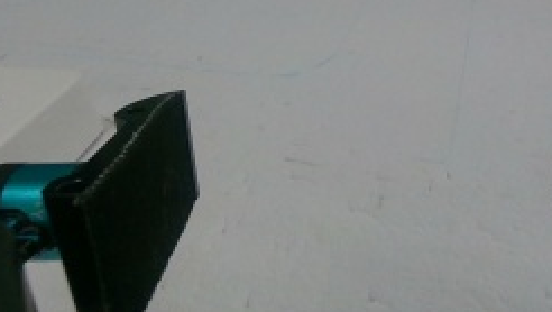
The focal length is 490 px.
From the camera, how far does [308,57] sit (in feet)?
0.906

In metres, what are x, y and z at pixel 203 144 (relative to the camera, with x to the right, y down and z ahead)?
(-0.031, -0.005, 0.221)

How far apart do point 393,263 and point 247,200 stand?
6.1cm

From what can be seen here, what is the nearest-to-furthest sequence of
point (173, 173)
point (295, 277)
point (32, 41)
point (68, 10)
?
1. point (173, 173)
2. point (295, 277)
3. point (32, 41)
4. point (68, 10)

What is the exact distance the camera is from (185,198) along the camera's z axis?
4.17 inches

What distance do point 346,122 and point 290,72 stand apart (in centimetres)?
5.7

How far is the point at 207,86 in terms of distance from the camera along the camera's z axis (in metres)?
0.262

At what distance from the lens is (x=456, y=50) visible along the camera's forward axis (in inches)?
10.41

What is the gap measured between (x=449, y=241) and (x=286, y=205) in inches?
2.38

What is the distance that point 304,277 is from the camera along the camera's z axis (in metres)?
0.157

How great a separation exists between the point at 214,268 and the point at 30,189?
0.090 metres

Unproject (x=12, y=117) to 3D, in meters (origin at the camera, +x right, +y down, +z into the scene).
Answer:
(-0.098, -0.015, 0.197)

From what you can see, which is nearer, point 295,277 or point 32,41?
point 295,277

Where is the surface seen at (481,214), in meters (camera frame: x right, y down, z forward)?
(0.073, 0.021, 0.167)

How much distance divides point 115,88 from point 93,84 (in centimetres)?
1.5

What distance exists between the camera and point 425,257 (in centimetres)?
15.6

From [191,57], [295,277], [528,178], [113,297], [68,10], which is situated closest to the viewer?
[113,297]

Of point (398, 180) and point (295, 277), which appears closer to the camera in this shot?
point (295, 277)

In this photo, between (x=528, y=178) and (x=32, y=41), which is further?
(x=32, y=41)

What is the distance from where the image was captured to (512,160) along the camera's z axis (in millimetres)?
187

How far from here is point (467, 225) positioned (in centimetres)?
16.4

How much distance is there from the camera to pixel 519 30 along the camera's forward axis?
27.6cm

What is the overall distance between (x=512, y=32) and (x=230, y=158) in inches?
7.43
